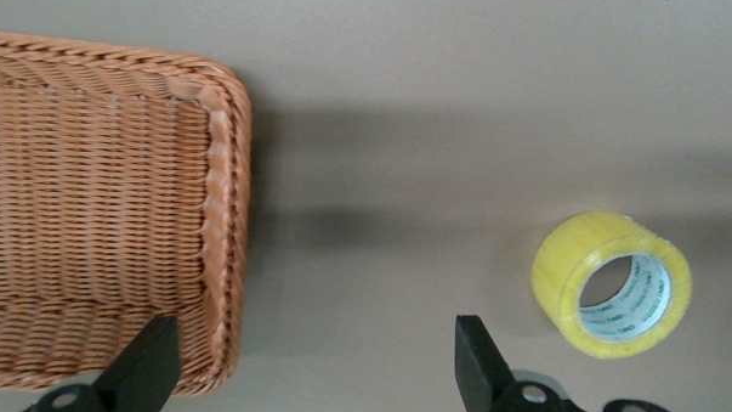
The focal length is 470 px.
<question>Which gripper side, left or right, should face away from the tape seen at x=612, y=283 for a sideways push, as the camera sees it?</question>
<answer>Left</answer>
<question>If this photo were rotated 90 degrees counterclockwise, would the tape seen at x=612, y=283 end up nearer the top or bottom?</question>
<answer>Top</answer>
